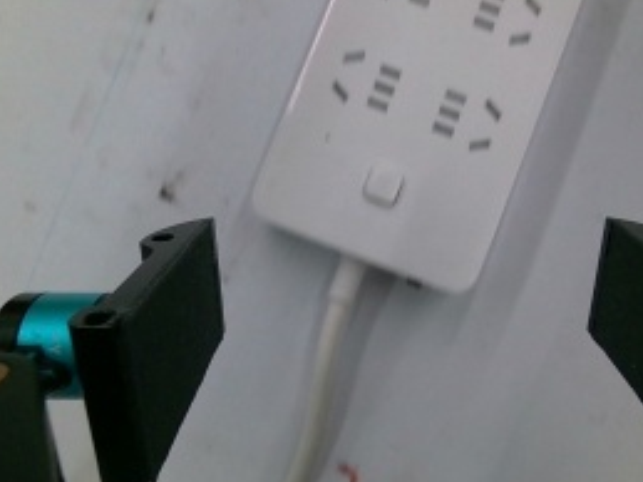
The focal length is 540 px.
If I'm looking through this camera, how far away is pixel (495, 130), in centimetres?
19.1 centimetres
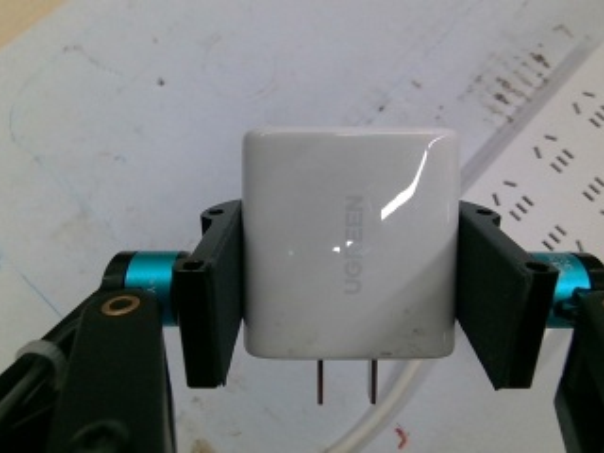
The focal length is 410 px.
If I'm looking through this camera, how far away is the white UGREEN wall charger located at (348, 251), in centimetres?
9.0 centimetres
